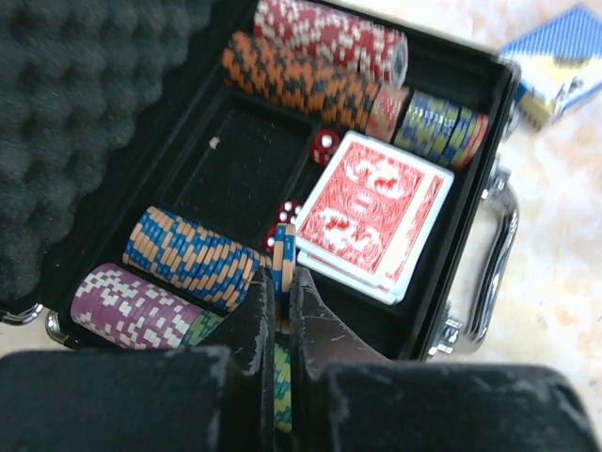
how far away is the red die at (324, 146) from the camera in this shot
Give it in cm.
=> 27.6cm, roughly.
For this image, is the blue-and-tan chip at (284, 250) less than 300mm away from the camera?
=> Yep.
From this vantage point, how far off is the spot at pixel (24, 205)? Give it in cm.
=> 21.0cm.
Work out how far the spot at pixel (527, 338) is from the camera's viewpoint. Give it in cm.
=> Somewhere near 26.0cm.
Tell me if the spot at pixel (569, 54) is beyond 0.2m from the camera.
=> Yep.
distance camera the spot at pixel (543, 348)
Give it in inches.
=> I'd estimate 10.2in.
